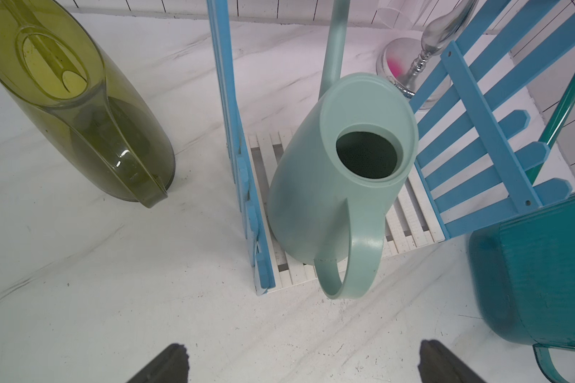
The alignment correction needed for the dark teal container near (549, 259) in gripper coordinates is 0.289 meters to the right and 0.076 meters down.
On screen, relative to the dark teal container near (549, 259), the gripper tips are lower.
